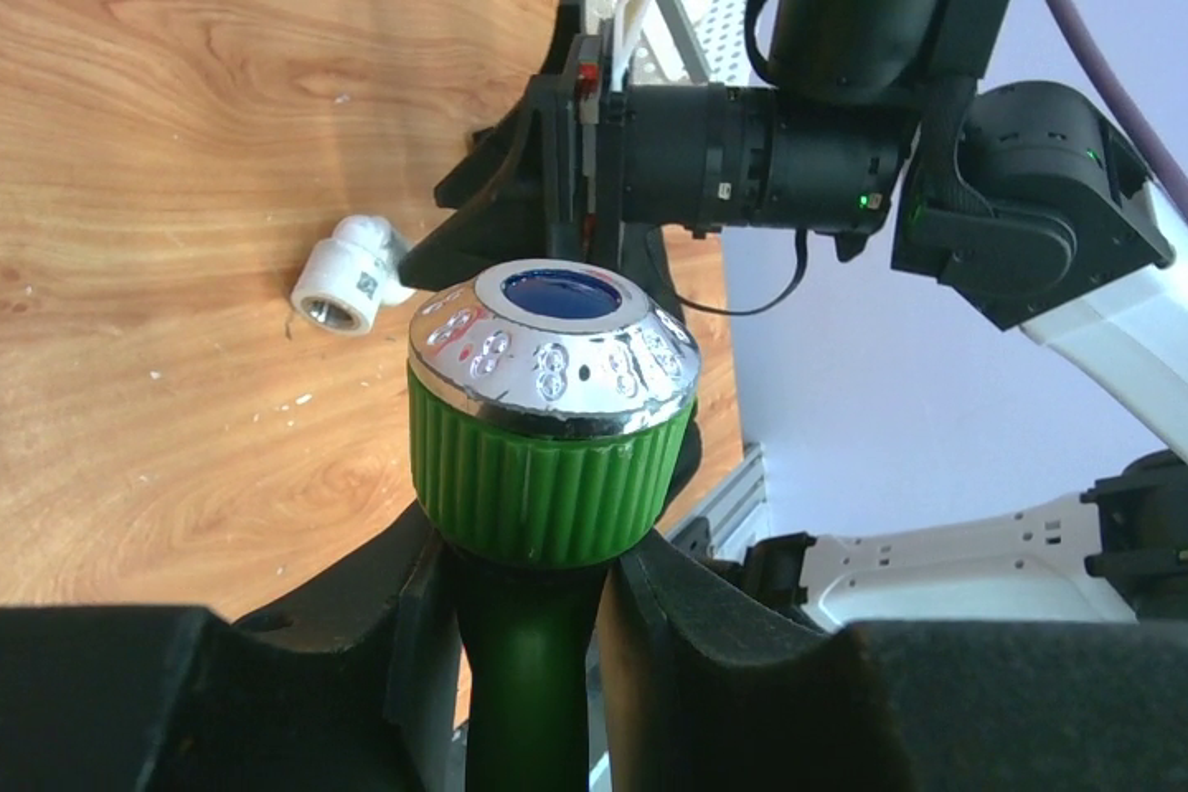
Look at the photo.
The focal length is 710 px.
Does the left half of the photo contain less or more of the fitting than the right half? More.
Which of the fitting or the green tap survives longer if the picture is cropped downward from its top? The green tap.
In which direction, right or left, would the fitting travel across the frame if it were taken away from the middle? Left.
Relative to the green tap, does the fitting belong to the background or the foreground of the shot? The background.
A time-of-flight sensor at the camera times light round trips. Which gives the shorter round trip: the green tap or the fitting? The green tap.
